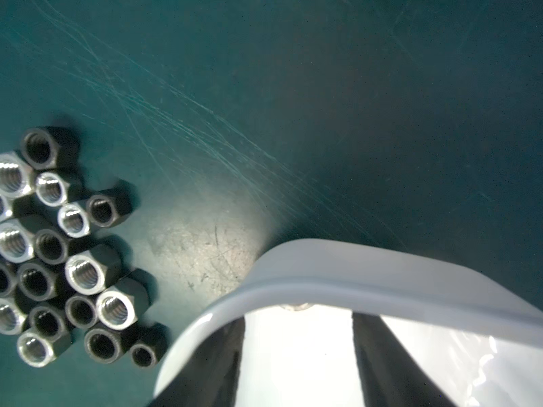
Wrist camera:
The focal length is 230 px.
The point at (333,335) to the point at (69,272), how far? (in centimetres) Return JSON.
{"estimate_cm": 15.3}
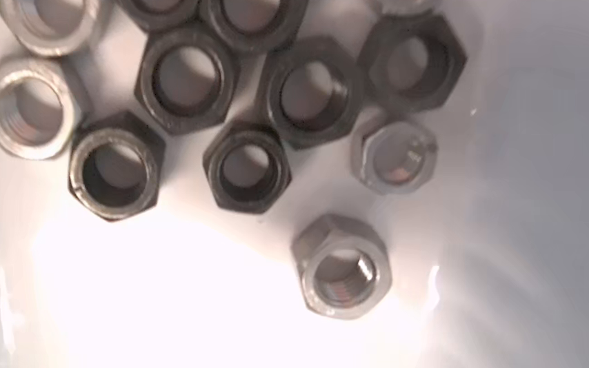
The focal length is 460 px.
The point at (166,178) to the point at (445,180), how far? (in centimetres) Return JSON.
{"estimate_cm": 7.6}
